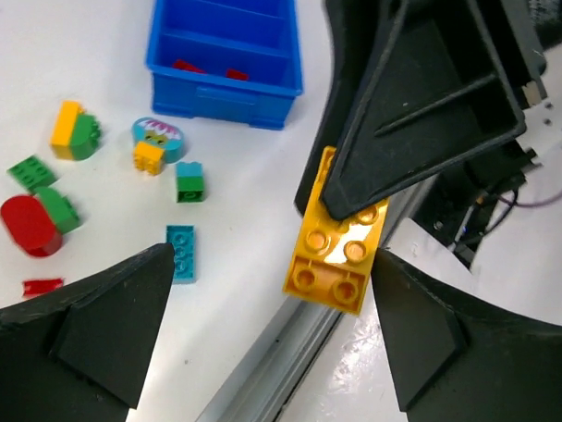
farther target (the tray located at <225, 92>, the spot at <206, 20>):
the spot at <206, 20>
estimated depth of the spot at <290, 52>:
519 mm
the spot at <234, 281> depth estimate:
430 mm
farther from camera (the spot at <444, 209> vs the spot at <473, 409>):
the spot at <444, 209>
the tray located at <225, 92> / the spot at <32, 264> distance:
290 mm
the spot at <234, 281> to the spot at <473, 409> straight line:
376 mm
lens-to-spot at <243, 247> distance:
452 mm
